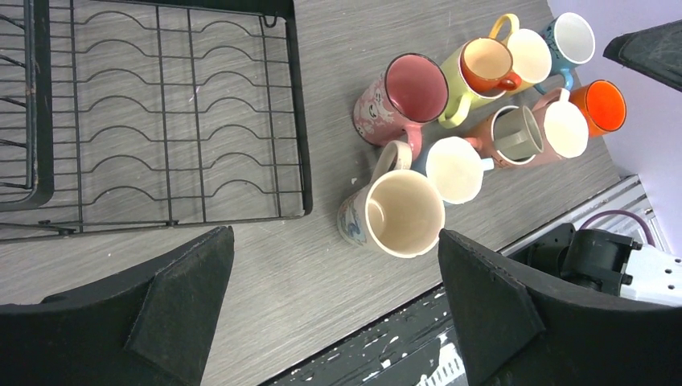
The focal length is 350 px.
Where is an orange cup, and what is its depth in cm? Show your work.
Position in the image: (606, 104)
Opposite edges: (589, 85), (615, 130)
Apparent size = sqrt((615 - 589)^2 + (130 - 85)^2) = 52 px
True size ≈ 8.4 cm
Depth = focal length * true size / apparent size = 350 * 8.4 / 52 = 56.5 cm
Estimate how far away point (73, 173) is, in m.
0.379
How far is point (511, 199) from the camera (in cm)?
58.0
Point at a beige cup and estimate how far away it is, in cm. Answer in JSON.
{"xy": [402, 213], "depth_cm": 43.9}
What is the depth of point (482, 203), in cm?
56.1
